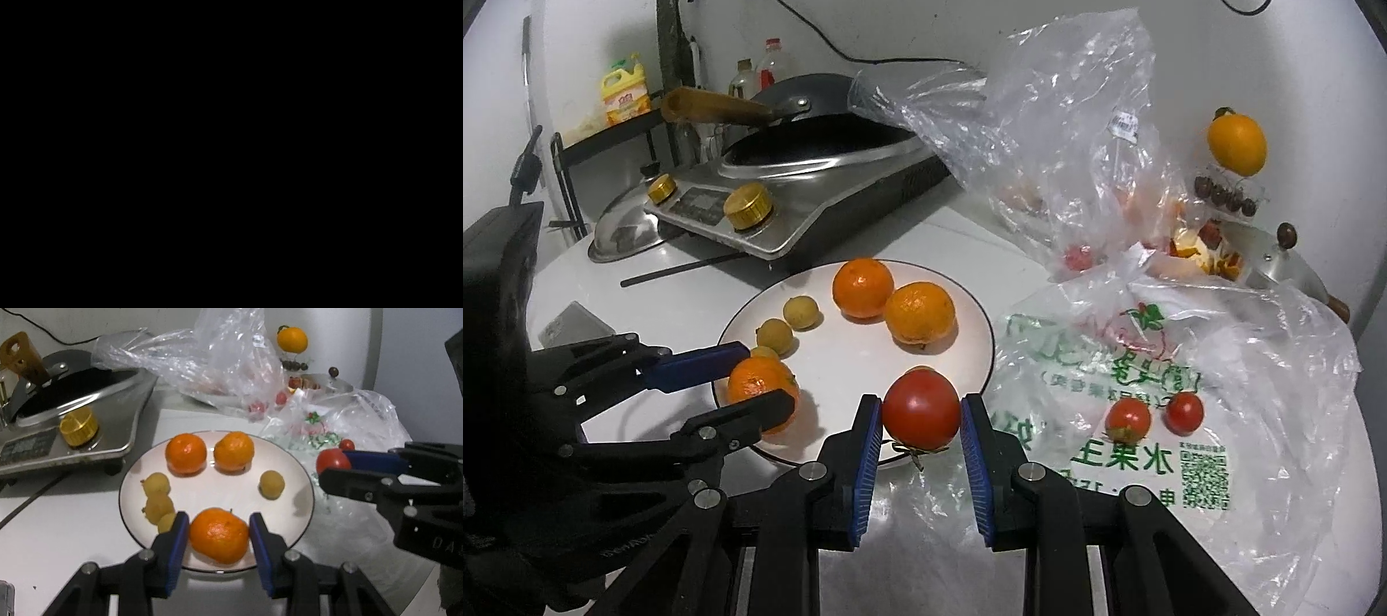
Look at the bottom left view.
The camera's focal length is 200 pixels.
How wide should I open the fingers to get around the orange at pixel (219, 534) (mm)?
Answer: 39 millimetres
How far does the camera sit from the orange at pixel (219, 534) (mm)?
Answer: 110 millimetres
